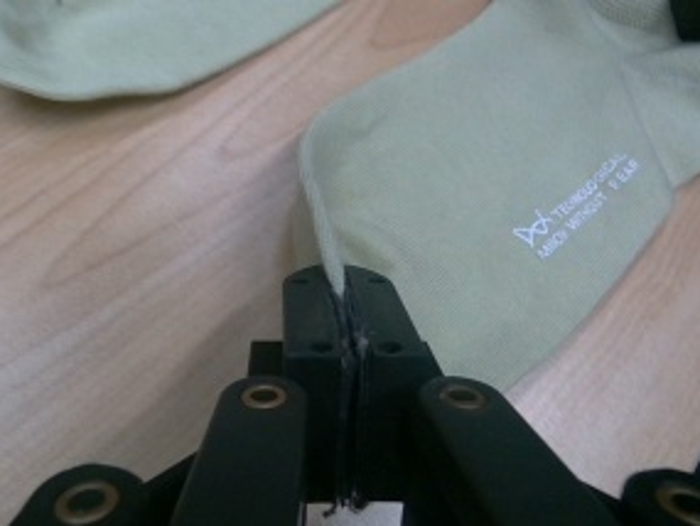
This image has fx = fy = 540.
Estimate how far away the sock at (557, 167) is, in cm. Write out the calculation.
Real size ≈ 7.6 cm
Edges: (446, 42), (635, 256)
Size in the image = √((635 − 446)² + (256 − 42)²) = 286 px
Distance = focal length × real size ÷ size in the image = 540 × 7.6 ÷ 286 = 14.3 cm
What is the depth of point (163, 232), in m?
0.12
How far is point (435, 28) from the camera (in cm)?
15.8
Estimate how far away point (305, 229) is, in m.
0.11
